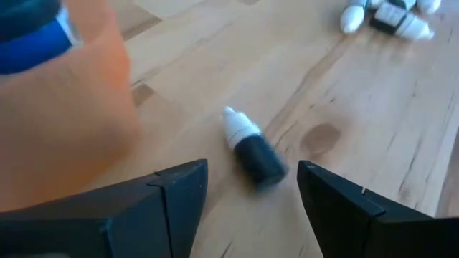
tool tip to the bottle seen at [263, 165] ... 0.4 cm
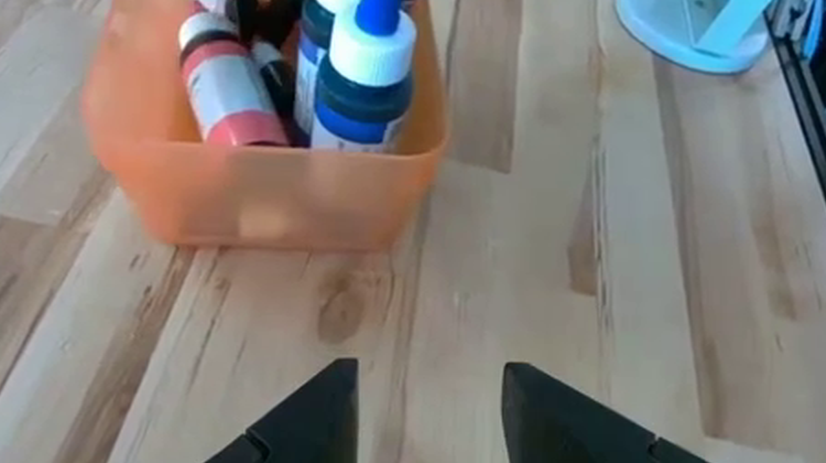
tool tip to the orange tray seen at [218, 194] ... 13.7 cm
